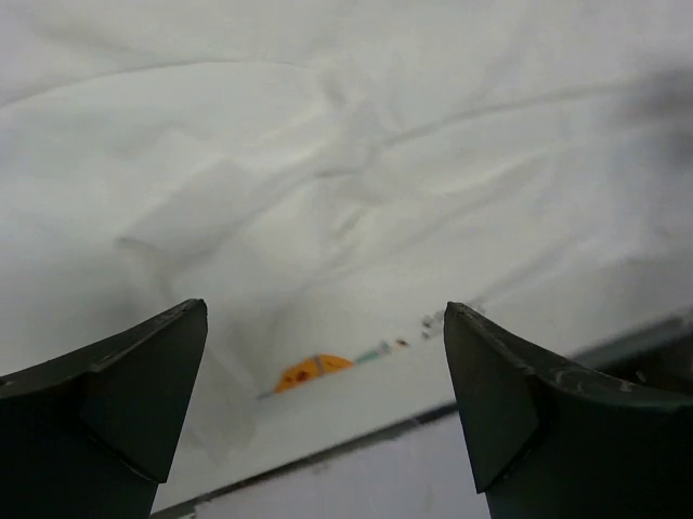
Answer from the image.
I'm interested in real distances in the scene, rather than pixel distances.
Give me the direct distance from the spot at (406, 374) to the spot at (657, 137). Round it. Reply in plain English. The distance separating the spot at (406, 374) and the spot at (657, 137) is roughly 0.32 m.
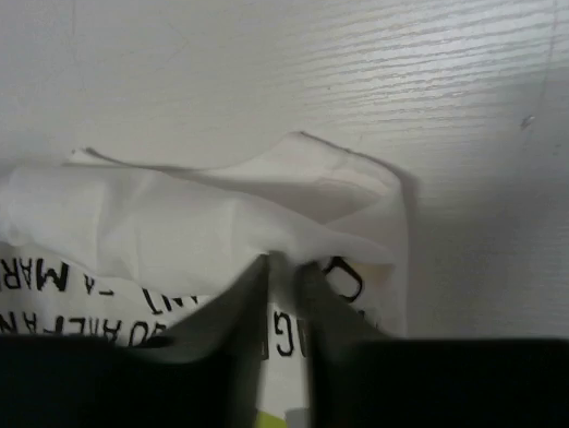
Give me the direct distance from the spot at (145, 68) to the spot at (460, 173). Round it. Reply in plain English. The distance separating the spot at (145, 68) and the spot at (460, 173) is roughly 0.17 m.
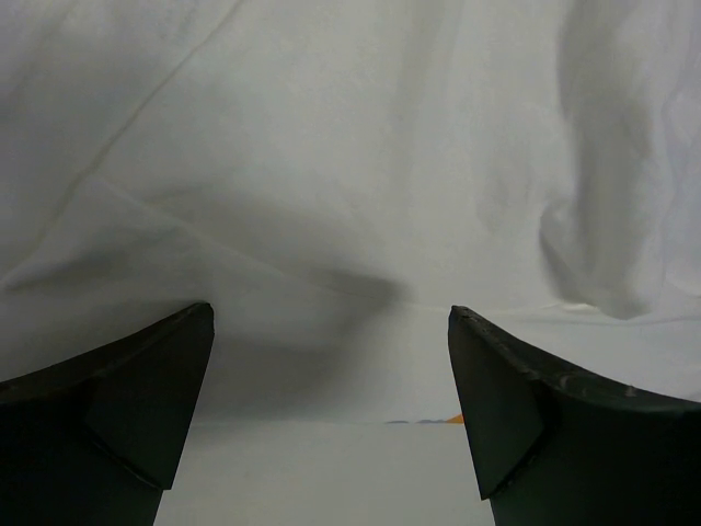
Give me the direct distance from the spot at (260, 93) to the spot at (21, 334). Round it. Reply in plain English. The distance separating the spot at (260, 93) and the spot at (21, 334) is roughly 0.10 m.
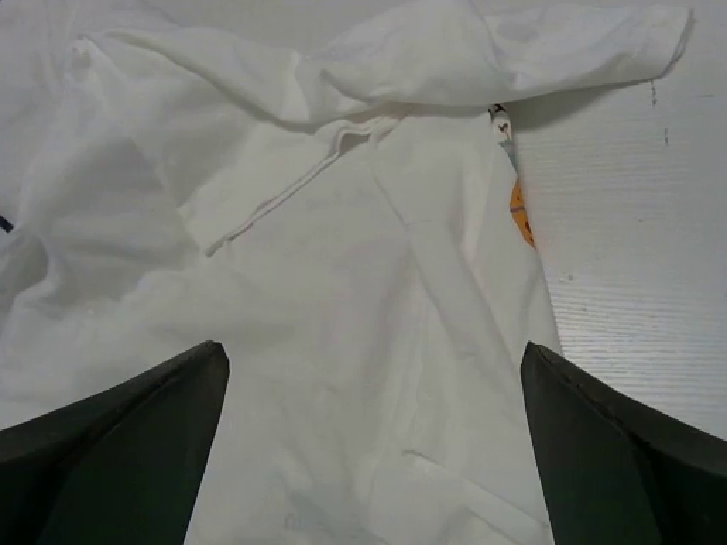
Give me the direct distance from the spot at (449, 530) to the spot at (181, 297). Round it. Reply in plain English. The distance separating the spot at (449, 530) and the spot at (181, 297) is roughly 0.28 m.
